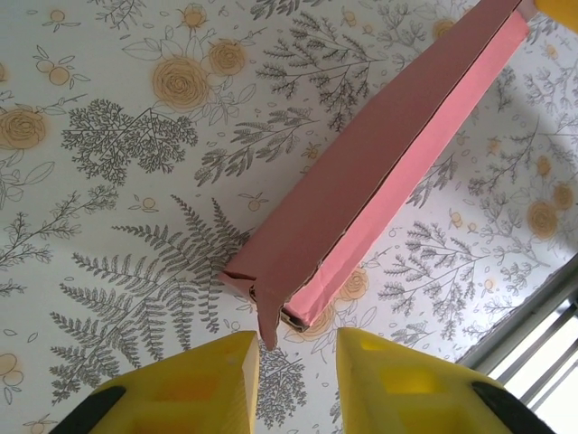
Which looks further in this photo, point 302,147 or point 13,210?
point 302,147

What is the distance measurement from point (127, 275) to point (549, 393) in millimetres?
388

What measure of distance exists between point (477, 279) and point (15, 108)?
380 mm

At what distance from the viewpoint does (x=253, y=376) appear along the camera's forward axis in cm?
8.8

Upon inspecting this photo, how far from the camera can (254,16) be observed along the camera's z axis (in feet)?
0.92

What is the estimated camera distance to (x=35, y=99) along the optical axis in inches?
8.94

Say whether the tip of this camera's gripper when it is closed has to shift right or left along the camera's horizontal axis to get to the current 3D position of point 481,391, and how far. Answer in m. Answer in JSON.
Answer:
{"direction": "right", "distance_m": 0.031}

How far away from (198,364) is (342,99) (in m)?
0.27

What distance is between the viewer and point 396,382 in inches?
2.85

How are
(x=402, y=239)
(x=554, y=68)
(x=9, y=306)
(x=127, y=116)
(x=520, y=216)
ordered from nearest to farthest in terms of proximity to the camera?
(x=9, y=306)
(x=127, y=116)
(x=402, y=239)
(x=520, y=216)
(x=554, y=68)

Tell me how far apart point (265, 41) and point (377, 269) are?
0.21 m

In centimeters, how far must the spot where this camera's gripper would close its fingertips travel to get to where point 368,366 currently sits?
2.7

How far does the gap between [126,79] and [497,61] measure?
230 mm

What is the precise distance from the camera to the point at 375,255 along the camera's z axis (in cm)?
29.0

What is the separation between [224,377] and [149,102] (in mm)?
231

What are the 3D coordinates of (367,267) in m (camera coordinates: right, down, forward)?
(0.061, 0.040, 0.286)

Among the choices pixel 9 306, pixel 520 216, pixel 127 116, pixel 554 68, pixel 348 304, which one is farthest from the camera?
pixel 554 68

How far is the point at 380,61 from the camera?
0.31 m

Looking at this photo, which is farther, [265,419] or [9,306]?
[265,419]

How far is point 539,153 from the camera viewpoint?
0.36 meters

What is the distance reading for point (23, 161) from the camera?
22.1 centimetres

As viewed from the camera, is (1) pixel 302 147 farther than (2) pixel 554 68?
No

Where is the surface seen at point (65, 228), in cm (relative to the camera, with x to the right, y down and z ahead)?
(-14.6, 0.7, 22.4)

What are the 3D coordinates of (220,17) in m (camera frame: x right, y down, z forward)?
(-0.055, -0.155, 0.272)

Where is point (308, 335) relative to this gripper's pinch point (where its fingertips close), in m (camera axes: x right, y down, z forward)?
(0.011, 0.055, 0.171)

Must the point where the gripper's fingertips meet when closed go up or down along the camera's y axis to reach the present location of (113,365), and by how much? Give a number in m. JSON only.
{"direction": "down", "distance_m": 0.061}

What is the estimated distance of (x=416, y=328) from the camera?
0.963 feet
